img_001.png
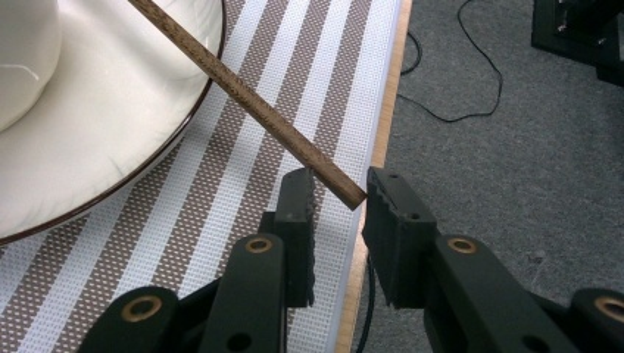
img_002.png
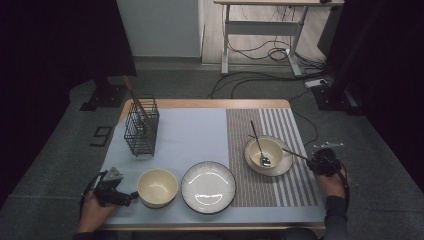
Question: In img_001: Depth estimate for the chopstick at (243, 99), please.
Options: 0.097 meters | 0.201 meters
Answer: 0.097 meters

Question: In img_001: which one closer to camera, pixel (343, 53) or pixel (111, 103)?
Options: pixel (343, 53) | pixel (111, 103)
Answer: pixel (111, 103)

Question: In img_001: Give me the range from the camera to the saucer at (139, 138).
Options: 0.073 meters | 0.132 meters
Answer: 0.132 meters

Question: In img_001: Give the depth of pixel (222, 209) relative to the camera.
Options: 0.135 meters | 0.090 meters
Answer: 0.135 meters

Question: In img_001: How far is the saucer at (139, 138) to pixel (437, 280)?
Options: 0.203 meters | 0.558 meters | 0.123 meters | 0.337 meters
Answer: 0.123 meters

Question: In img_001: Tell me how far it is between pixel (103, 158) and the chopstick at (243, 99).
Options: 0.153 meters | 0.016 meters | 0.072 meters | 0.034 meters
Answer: 0.072 meters

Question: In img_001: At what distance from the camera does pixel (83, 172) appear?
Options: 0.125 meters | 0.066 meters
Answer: 0.125 meters

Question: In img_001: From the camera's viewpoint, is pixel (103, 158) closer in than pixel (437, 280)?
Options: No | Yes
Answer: No

